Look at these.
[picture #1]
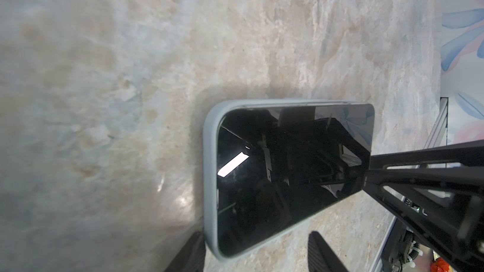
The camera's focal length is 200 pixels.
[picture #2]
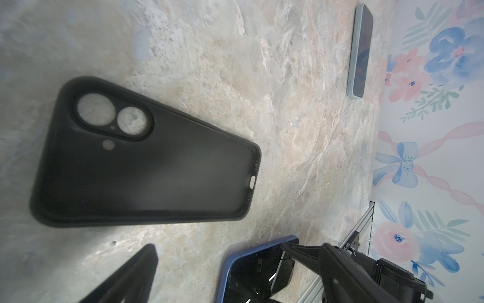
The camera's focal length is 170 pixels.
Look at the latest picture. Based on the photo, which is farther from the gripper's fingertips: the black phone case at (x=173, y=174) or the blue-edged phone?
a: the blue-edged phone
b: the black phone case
a
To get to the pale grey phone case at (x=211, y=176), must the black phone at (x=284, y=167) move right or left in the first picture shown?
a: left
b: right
a
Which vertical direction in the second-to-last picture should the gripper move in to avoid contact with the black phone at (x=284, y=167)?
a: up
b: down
b
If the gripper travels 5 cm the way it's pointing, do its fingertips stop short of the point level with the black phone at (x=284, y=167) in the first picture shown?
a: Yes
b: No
b
